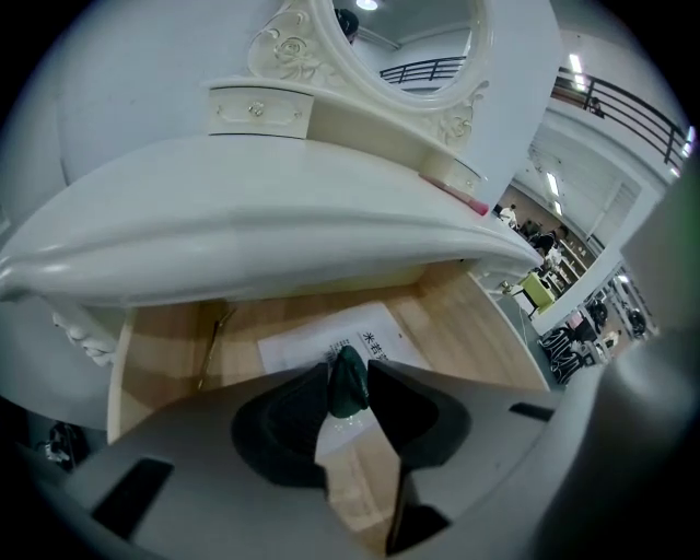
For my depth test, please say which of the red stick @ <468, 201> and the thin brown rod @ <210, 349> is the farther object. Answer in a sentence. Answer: Of the two, the red stick @ <468, 201> and the thin brown rod @ <210, 349>, the farther is the red stick.
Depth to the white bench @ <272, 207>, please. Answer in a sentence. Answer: From the lens, the white bench @ <272, 207> is about 40 millimetres away.
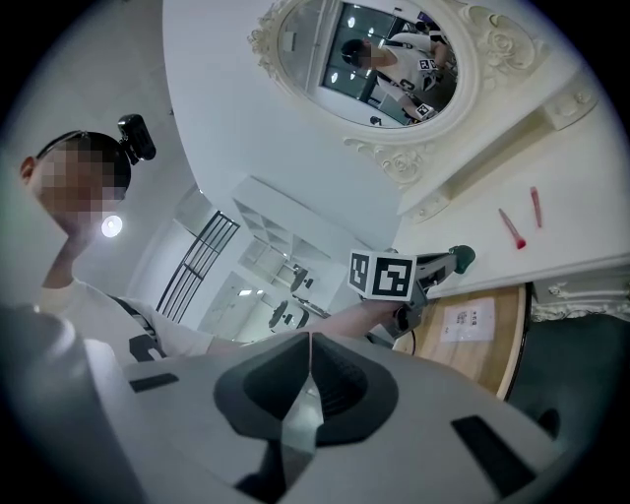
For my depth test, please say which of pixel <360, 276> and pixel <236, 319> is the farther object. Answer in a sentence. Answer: Of the two, pixel <360, 276> and pixel <236, 319>, the farther is pixel <236, 319>.
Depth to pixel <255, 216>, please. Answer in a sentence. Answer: From the lens, pixel <255, 216> is about 1284 millimetres away.
